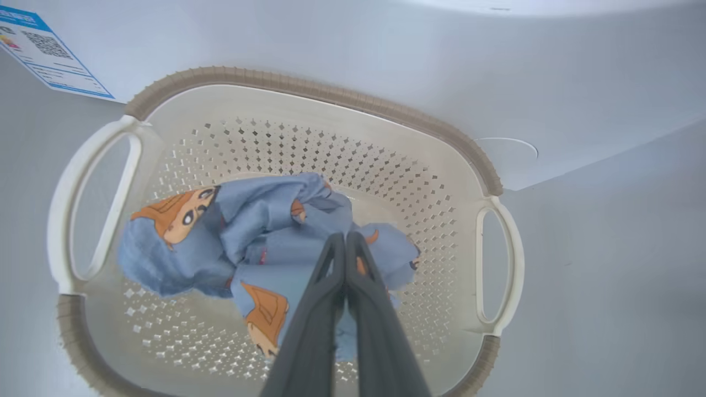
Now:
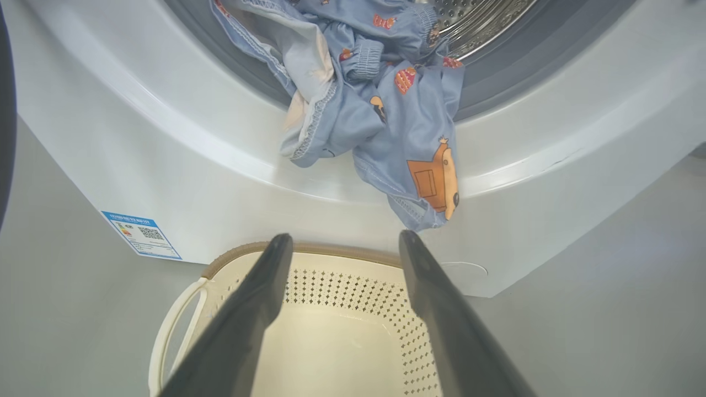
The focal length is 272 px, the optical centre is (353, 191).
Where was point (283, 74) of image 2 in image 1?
out of view
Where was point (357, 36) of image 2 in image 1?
out of view
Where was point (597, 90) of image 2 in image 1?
out of view
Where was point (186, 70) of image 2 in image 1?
out of view
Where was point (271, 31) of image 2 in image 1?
out of view
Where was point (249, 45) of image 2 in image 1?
out of view
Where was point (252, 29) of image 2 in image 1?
out of view
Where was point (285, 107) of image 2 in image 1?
out of view
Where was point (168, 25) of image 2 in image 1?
out of view
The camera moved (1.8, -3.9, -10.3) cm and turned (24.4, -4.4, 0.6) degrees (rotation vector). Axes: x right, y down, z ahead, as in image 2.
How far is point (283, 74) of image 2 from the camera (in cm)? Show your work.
In image 1: out of view, so can't triangulate
Depth ≈ 22.1 cm
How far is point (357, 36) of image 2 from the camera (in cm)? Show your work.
In image 1: out of view, so can't triangulate
Depth ≈ 22.6 cm
